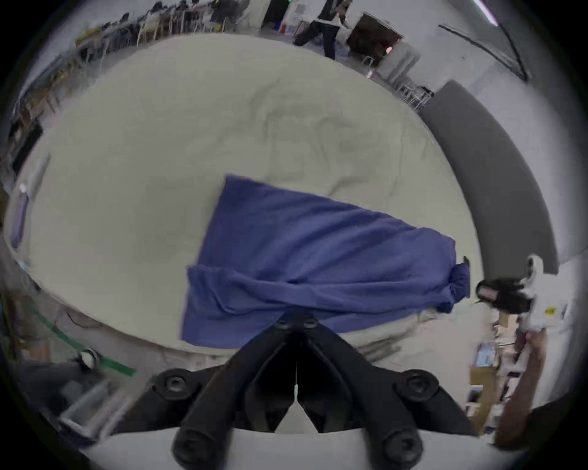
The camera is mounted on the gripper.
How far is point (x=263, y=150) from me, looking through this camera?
9.7in.

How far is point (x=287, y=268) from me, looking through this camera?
7.9in.

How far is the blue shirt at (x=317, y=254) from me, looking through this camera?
8.6in.

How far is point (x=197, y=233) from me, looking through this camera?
6.9in.

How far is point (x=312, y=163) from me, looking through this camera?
10.7in.

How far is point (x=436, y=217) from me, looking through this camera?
15.6in.

